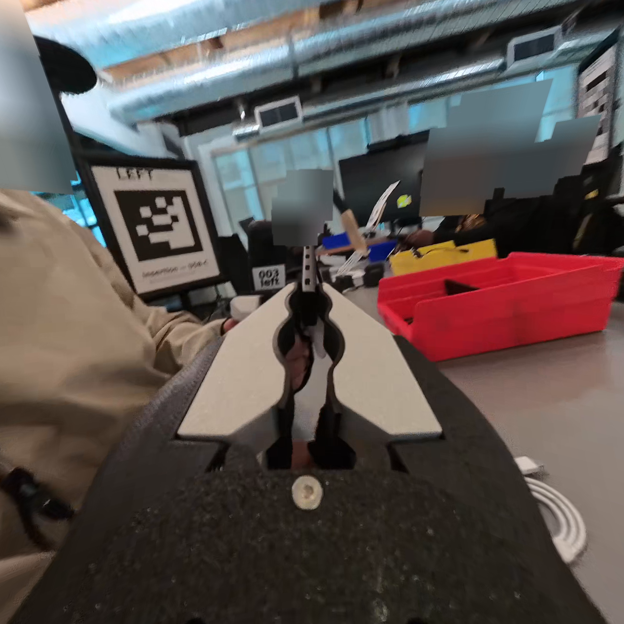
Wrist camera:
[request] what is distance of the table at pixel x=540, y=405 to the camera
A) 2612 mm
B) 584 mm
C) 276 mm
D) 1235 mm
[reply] C
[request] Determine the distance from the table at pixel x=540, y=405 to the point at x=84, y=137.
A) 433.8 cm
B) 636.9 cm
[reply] A
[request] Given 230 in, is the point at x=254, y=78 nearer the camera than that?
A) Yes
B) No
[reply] A
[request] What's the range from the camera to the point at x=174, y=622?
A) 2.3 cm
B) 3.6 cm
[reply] B
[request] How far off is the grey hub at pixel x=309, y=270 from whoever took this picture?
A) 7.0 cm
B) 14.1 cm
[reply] B
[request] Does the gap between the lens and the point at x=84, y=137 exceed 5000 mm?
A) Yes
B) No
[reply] B
